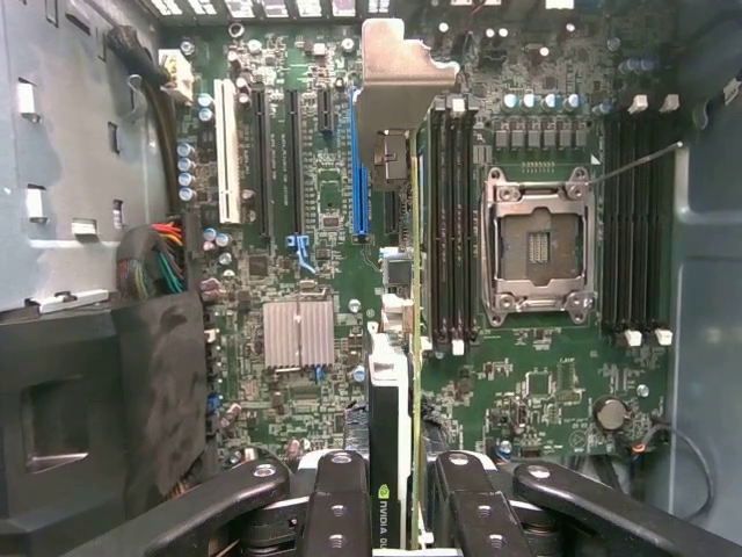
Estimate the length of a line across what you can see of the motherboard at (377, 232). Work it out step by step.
Real size ≈ 30.2 cm
Edge pixels: (203, 237), (668, 226)
Apparent size = √((668 - 203)² + (237 - 226)²) = 465 px
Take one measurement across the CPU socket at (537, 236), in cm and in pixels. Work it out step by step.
Real size ≈ 8.3 cm
Edge pixels: (537, 182), (537, 311)
Apparent size = 311 - 182 = 129 px
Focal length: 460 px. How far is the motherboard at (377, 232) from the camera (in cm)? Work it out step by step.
Depth = focal length · real size / apparent size = 460 · 30.2 / 465 = 29.9 cm
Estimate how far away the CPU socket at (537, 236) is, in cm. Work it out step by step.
Depth = focal length · real size / apparent size = 460 · 8.3 / 129 = 29.6 cm
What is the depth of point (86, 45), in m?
0.207
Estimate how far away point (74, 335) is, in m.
0.167
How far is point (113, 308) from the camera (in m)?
0.184
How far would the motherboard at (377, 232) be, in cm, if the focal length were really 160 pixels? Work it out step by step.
Depth = focal length · real size / apparent size = 160 · 30.2 / 465 = 10.4 cm
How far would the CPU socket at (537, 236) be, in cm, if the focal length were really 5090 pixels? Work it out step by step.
Depth = focal length · real size / apparent size = 5090 · 8.3 / 129 = 327.5 cm
